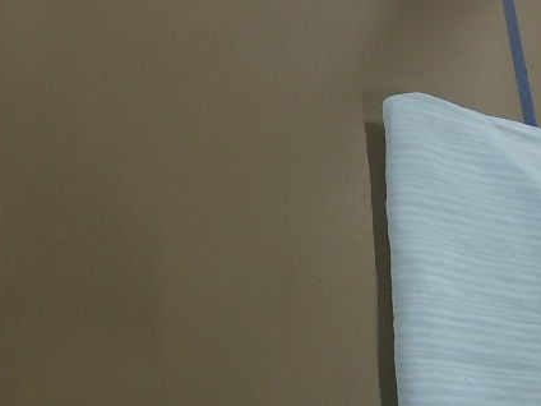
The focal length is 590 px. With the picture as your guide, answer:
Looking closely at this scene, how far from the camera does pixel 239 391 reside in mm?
290

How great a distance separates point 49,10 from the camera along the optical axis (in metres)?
0.34

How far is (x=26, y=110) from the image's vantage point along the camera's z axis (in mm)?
320

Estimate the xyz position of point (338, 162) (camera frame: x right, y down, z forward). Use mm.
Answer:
(40, -24, 346)

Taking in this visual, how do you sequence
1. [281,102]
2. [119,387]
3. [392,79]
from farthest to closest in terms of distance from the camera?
[392,79]
[281,102]
[119,387]

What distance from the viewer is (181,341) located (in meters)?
0.29

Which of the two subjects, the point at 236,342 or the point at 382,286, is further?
the point at 382,286

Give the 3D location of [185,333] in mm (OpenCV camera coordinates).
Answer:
(-41, 64, 295)

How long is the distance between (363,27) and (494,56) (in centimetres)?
9.6

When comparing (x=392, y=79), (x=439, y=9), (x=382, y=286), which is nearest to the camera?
(x=382, y=286)

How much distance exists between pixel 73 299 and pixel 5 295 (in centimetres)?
3.0

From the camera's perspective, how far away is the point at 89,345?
0.28m

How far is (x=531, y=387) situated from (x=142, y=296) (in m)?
0.22

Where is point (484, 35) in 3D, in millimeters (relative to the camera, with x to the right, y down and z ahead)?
(149, -117, 405)

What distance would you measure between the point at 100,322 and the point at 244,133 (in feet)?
0.42

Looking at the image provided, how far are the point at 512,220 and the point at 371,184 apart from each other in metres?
0.09

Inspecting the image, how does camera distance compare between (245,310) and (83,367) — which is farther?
(245,310)

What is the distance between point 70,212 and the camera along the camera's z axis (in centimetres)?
30.5

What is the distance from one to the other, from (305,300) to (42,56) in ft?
0.63

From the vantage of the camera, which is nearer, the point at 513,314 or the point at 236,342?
the point at 236,342

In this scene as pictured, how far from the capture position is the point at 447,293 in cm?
32.8

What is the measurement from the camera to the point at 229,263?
31.2 cm

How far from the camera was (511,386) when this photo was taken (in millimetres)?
318
